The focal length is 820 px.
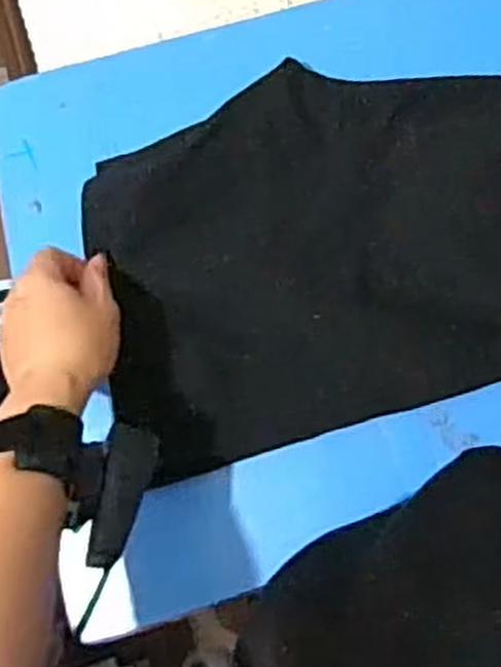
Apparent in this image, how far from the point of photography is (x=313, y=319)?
57.7 cm

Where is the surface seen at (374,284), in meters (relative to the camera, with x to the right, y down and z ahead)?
(0.088, -0.035, 0.573)

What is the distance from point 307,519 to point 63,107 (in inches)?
13.66

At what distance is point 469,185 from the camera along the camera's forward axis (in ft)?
1.840

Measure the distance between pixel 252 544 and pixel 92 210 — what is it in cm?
24.3

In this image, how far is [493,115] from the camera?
0.552m

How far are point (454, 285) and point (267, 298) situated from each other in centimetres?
13.0

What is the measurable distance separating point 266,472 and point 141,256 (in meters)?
0.167

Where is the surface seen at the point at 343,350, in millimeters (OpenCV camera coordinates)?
(65, 10, 573)

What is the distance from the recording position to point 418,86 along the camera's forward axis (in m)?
0.561

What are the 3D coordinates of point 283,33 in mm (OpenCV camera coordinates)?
(26, -245, 641)

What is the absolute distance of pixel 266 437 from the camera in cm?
57.0

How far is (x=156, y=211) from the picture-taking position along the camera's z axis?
580 millimetres

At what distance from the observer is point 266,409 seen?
1.878 ft

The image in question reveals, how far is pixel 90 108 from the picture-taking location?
62.8 centimetres

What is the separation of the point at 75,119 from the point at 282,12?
0.185 metres

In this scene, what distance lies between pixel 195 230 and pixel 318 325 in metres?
0.108

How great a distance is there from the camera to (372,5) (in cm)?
64.2
